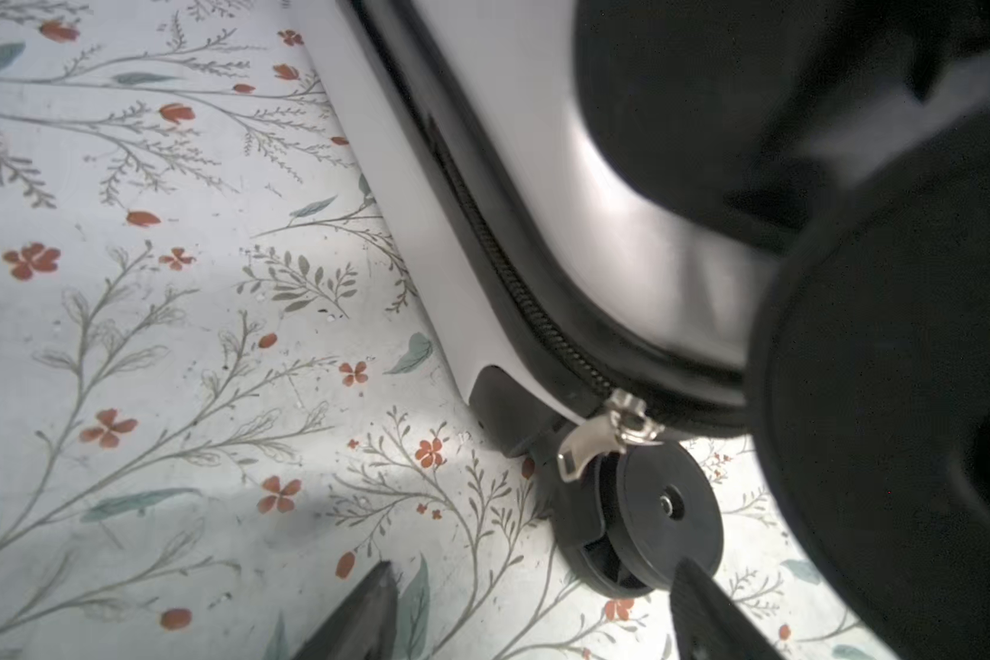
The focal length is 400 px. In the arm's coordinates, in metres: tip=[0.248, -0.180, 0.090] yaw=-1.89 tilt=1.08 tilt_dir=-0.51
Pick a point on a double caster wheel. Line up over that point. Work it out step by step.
Double caster wheel: pixel (637, 515)
Where the gripper would land: (464, 607)
Error right in the picture ≈ 0.054 m
Error up in the picture ≈ 0.025 m
Picture right, in the arm's axes = (cos(yaw), sin(yaw)) = (cos(-1.89), sin(-1.89)) = (-0.314, -0.949)
Picture up, in the arm's axes = (-sin(yaw), cos(yaw)) = (0.949, -0.314)
Move = error right * picture right + error up * picture up = 0.054 * (-0.314, -0.949) + 0.025 * (0.949, -0.314) = (0.007, -0.059) m
Target = tip + move = (0.248, -0.180) + (0.007, -0.059) = (0.255, -0.239) m
Distance to move = sqrt(0.007^2 + (-0.059)^2) = 0.059 m
Lined up before the move (within 0.02 m)? 0.059 >= 0.02, so no
